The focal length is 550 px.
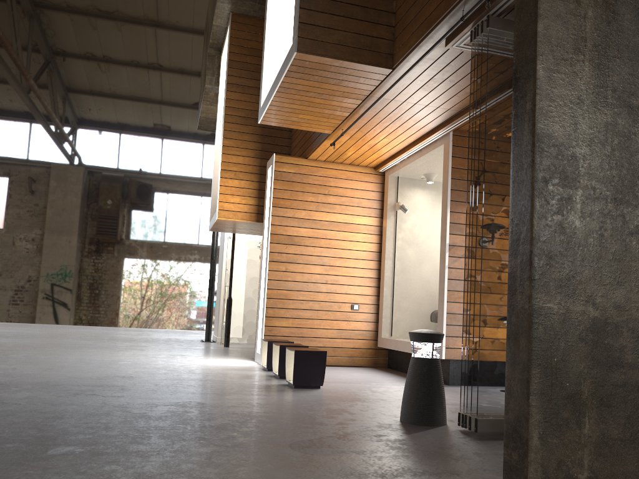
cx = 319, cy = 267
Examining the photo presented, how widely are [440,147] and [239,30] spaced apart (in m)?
4.50

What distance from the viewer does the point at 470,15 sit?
4.15m

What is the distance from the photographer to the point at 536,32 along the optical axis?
210 cm

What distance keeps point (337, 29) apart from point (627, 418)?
4.13 meters

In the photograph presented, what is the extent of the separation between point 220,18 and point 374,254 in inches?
195

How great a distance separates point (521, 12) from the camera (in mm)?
2205

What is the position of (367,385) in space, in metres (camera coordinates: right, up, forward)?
(0.54, -1.33, 6.23)

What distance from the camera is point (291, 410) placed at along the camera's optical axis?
14.3 ft

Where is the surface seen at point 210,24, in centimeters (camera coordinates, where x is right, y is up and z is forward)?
(-207, 463, 1051)

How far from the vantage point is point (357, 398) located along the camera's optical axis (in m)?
5.16

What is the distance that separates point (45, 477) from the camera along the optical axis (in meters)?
2.41

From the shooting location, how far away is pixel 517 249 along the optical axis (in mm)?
2122

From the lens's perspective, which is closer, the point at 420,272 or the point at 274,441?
the point at 274,441

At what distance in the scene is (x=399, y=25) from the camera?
504 centimetres

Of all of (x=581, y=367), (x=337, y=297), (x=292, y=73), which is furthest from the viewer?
(x=337, y=297)

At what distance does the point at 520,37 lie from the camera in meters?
2.20

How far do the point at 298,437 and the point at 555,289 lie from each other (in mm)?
1977

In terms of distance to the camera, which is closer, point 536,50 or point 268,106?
point 536,50

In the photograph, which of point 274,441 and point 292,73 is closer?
point 274,441

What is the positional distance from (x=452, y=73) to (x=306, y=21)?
1.42 meters

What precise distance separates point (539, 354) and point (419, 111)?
182 inches

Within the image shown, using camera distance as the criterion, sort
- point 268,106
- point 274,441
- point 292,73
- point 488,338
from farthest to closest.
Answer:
point 268,106 → point 292,73 → point 488,338 → point 274,441

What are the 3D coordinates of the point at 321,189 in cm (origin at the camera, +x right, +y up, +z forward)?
(2, 117, 829)
